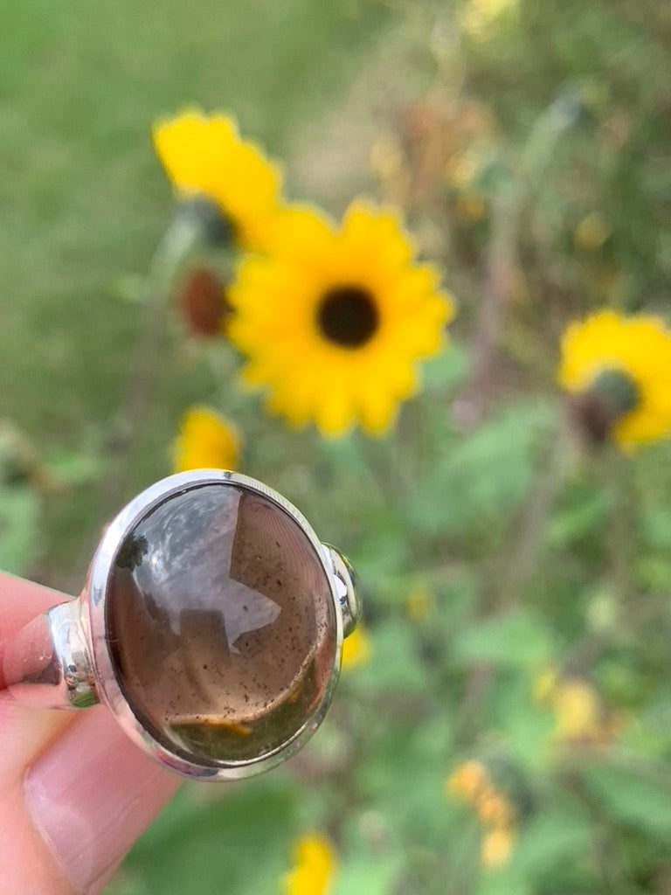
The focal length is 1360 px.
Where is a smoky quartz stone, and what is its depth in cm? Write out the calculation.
Pixel: (221, 625)
Endpoints: (205, 485), (234, 761)
Size in the image = sqrt((234 - 205)**2 + (761 - 485)**2) = 278 px
True size ~ 1.8 cm
Distance = focal length * true size / size in the image = 1360 * 1.8 / 278 = 8.8 cm
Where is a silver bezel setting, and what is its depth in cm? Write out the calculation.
Pixel: (101, 641)
Endpoints: (169, 477), (214, 778)
Size in the image = sqrt((214 - 169)**2 + (778 - 477)**2) = 304 px
True size ~ 2.0 cm
Distance = focal length * true size / size in the image = 1360 * 2.0 / 304 = 8.9 cm
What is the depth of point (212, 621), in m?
0.089
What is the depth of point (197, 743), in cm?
9.0
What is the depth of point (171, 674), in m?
0.089
